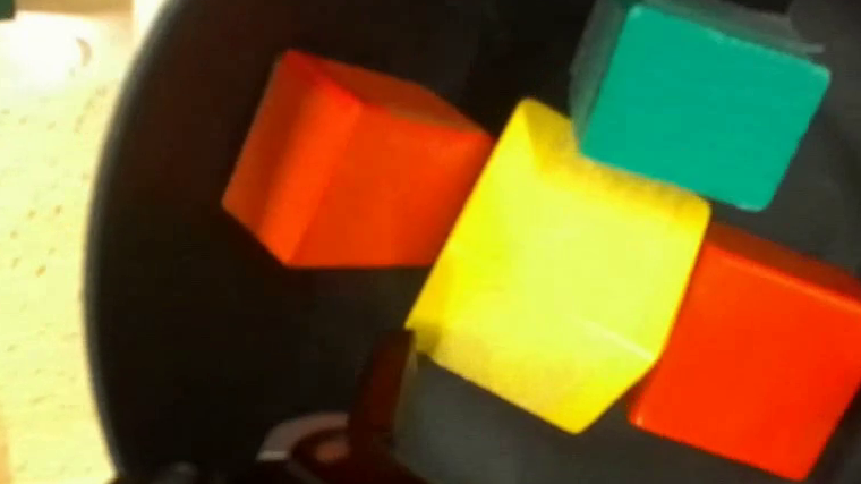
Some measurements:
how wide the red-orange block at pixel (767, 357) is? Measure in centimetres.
3.8cm
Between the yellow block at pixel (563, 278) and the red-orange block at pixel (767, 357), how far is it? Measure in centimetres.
4.2cm
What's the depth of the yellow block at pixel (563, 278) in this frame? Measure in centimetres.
14.6cm
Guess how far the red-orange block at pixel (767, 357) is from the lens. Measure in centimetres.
15.4cm
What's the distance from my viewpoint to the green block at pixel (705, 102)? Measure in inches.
5.0in
